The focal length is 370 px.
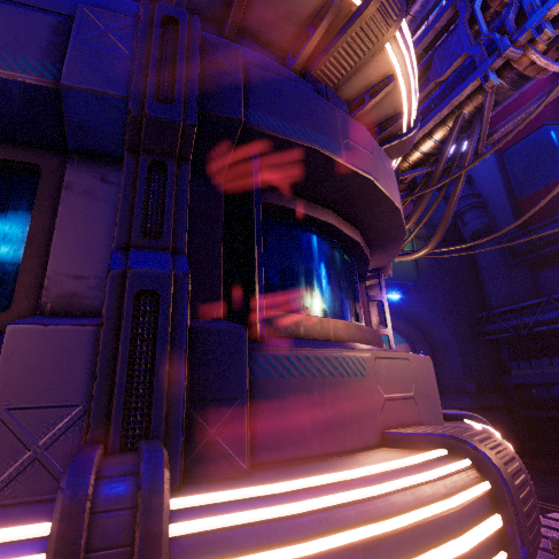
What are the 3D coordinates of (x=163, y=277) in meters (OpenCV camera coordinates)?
(-0.61, -0.02, 1.91)

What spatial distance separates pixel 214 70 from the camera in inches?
104

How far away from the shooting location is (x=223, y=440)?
77.3 inches

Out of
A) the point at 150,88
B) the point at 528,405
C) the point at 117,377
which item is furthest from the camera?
the point at 528,405

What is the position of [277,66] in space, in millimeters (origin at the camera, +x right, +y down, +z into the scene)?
(-23, -2060, 3361)

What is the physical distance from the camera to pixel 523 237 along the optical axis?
32.0m

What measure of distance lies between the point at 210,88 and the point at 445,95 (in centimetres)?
795

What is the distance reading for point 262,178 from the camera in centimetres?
329

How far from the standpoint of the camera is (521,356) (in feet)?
98.2

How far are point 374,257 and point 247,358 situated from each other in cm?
390

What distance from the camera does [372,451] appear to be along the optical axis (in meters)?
2.53

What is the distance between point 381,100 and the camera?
15.4 ft

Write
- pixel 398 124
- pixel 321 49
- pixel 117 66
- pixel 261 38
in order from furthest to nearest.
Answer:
pixel 398 124 → pixel 321 49 → pixel 261 38 → pixel 117 66

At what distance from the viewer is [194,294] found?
2.68m

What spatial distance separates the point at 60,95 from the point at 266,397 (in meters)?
2.41

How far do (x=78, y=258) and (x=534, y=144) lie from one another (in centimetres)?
4129

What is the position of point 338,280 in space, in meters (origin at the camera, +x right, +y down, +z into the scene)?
(0.65, 0.00, 4.14)

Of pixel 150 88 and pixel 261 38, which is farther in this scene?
pixel 261 38

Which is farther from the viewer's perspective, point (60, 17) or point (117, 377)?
point (60, 17)

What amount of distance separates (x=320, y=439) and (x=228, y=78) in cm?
261

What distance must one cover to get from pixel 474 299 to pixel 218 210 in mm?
35240

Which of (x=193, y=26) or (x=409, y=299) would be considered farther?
(x=409, y=299)

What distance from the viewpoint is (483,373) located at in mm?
31132
